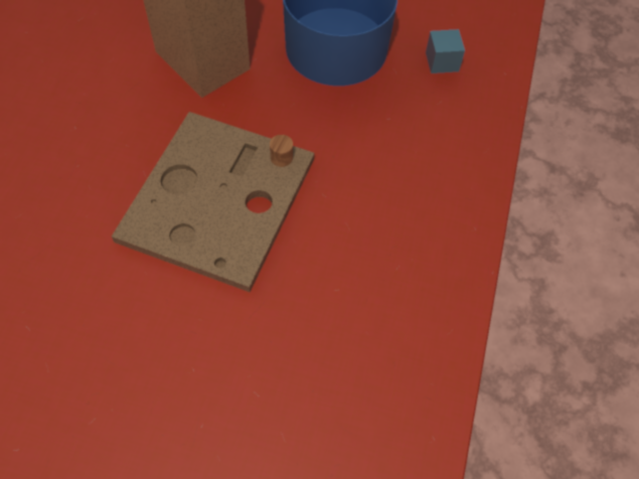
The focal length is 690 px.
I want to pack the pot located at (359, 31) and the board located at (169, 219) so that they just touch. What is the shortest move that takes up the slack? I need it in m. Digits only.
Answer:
0.111
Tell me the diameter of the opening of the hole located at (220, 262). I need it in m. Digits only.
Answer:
0.012
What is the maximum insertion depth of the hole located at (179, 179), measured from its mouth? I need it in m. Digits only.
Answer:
0.009
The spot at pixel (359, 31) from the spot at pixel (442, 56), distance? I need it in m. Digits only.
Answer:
0.119
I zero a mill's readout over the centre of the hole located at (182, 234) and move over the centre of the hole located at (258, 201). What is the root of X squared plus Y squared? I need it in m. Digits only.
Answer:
0.090
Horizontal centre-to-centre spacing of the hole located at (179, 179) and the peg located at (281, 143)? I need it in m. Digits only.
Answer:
0.117
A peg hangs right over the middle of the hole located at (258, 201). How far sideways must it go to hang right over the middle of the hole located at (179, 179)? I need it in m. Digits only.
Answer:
0.094
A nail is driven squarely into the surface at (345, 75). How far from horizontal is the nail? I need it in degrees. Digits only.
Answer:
2
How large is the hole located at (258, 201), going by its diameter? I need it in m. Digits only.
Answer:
0.030
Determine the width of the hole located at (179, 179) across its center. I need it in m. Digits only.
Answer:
0.041
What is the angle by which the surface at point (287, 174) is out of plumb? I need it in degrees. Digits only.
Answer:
90
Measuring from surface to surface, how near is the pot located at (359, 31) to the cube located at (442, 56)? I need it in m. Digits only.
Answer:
0.048
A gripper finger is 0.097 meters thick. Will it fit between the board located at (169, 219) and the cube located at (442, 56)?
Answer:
yes
